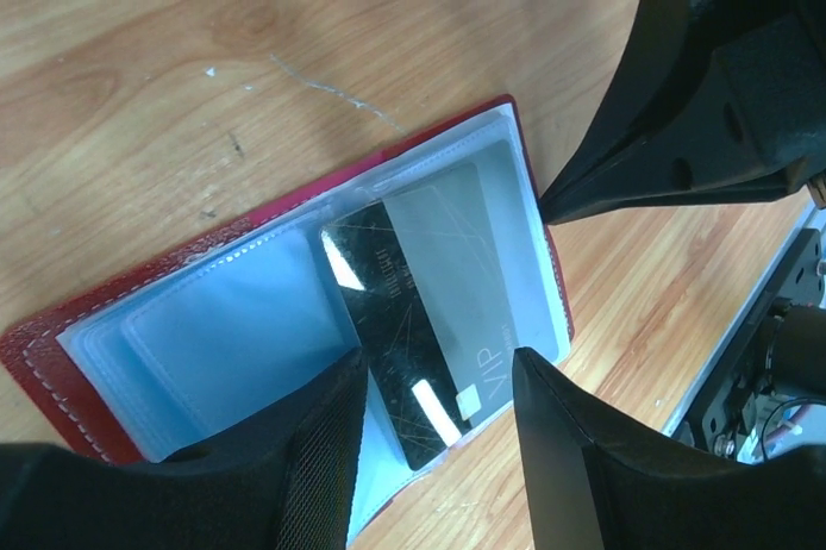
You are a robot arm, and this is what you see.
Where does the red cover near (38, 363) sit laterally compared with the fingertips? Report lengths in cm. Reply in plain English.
The side-to-side move that centers the gripper on the red cover is 8.4 centimetres left.

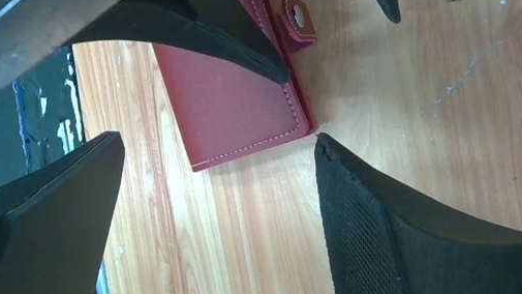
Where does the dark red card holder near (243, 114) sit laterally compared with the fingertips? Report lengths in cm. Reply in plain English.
The side-to-side move that centers the gripper on the dark red card holder is 1.1 centimetres right.

